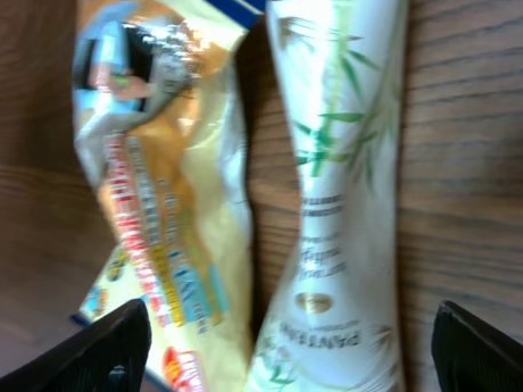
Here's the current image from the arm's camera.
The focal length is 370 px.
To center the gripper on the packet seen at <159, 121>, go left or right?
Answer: left
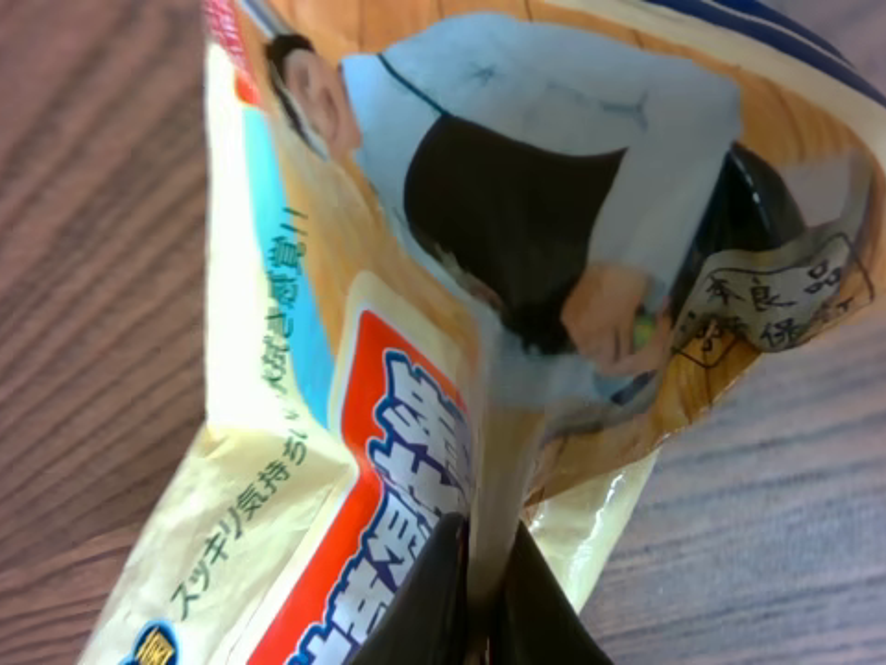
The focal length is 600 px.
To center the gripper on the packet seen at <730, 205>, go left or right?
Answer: right
